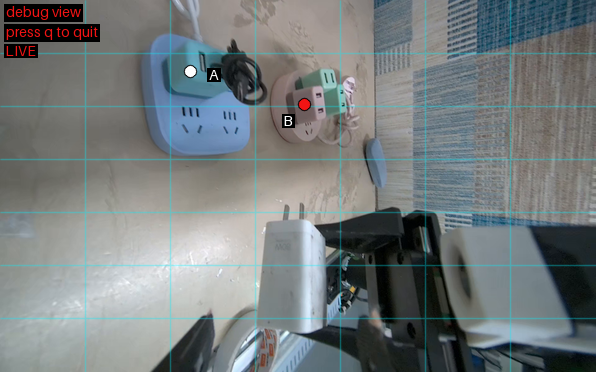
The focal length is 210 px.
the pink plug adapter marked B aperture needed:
5.6 centimetres.
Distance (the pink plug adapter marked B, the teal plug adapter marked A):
18.3 centimetres.
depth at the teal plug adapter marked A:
15.7 centimetres.
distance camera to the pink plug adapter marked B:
31.0 centimetres.
